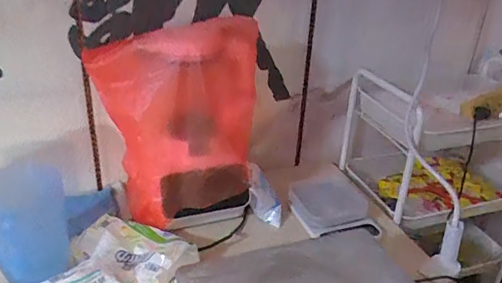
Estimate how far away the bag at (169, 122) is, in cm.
85.3
